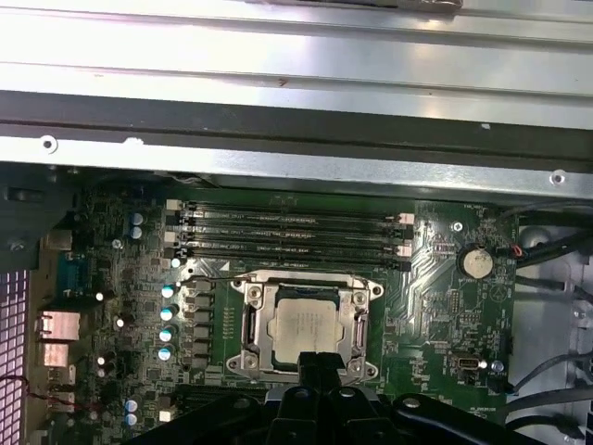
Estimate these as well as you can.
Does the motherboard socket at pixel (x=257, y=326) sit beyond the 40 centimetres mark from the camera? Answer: nope
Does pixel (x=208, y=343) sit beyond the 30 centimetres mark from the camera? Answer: nope
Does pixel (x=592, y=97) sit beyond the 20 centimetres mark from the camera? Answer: yep
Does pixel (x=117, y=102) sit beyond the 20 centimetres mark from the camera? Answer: nope
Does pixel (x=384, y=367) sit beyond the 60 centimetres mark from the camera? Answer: nope
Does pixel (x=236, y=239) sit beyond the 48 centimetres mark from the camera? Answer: nope
